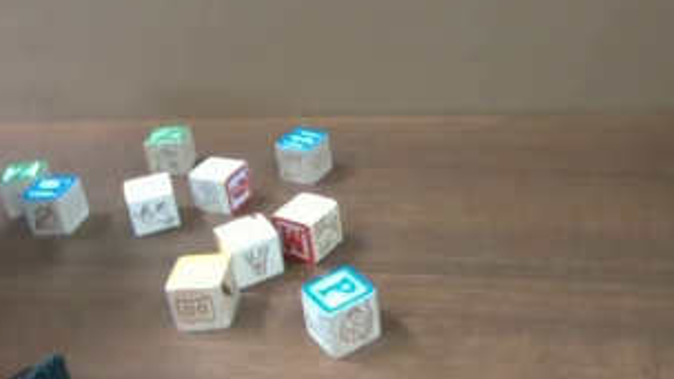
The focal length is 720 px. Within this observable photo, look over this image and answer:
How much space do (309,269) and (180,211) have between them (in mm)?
132

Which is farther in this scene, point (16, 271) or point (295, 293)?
point (16, 271)

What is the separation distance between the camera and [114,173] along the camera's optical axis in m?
0.601

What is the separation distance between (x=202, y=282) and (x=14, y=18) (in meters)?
0.407

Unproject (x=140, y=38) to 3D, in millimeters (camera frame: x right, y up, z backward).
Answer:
(-173, 136, -660)

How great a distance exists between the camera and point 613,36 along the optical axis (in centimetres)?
56.3

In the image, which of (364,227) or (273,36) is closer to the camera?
(364,227)

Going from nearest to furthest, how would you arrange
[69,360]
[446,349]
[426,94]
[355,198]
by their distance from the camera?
[446,349] < [69,360] < [355,198] < [426,94]

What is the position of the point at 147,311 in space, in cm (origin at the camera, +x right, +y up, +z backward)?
(-10.8, -7.0, -43.7)

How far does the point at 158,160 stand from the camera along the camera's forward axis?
1.906 ft

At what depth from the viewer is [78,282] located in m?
0.472

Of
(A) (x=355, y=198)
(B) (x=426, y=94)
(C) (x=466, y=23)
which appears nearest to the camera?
(A) (x=355, y=198)

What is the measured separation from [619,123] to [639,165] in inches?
2.86

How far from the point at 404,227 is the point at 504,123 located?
0.173 m

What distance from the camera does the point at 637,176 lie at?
49.5 cm

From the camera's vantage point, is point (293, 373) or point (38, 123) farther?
point (38, 123)

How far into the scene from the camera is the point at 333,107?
653 millimetres

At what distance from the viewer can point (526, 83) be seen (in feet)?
1.968

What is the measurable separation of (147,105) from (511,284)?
0.418 meters

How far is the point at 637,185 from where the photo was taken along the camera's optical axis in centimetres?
48.6

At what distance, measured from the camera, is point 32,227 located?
532 mm

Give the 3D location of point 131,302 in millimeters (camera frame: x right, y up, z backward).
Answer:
(-119, -66, -445)

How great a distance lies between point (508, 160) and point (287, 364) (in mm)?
251
